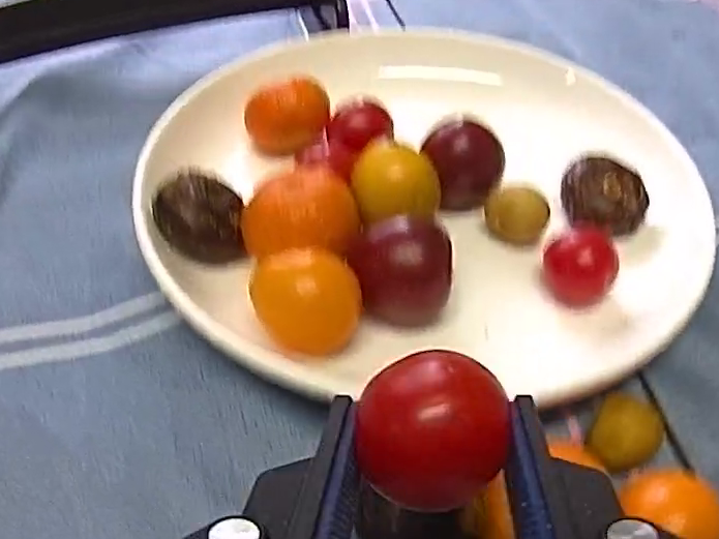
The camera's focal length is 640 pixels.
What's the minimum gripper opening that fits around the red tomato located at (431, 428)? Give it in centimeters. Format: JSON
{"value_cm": 2.6}
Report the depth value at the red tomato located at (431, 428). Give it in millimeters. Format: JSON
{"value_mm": 101}
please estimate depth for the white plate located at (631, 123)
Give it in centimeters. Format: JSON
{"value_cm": 32.0}
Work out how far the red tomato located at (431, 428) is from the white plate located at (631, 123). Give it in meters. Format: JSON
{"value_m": 0.263}
